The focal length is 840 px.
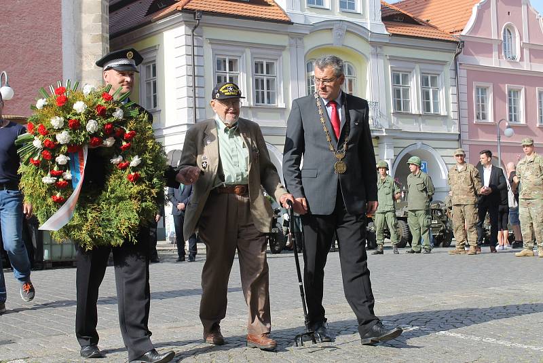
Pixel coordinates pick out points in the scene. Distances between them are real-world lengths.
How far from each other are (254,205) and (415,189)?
12.6 metres

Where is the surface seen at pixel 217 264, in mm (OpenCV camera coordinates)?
(-401, 613, 6273)

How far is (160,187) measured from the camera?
5.69 m

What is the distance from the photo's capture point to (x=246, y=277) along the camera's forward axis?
20.5ft

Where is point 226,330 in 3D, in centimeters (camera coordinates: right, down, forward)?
(-37, 122, 695)

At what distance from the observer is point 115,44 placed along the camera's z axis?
3328cm

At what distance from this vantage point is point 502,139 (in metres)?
38.2

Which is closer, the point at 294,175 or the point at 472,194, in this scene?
the point at 294,175

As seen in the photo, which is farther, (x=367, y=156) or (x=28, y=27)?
(x=28, y=27)

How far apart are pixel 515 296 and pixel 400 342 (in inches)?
125

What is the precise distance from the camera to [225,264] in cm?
630

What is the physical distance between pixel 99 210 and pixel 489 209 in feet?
46.8

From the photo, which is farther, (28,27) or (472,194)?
(28,27)

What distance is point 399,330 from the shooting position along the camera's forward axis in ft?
19.8

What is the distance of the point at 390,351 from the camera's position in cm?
588

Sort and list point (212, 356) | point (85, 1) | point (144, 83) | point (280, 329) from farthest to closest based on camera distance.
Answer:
1. point (144, 83)
2. point (85, 1)
3. point (280, 329)
4. point (212, 356)

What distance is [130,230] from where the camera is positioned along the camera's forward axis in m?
5.53

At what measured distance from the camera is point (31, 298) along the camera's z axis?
8945 millimetres

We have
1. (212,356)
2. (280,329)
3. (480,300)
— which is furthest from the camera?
(480,300)

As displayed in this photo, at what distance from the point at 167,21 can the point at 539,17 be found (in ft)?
64.9

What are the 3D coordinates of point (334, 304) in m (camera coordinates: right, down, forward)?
(0.64, 1.26, 8.66)

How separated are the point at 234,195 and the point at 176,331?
1.39 m

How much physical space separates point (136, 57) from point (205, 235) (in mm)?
1407
